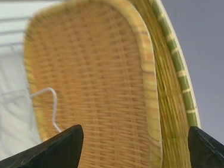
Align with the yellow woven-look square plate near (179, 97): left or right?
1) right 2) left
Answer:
1
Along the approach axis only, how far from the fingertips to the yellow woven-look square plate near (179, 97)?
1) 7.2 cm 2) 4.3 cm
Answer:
2
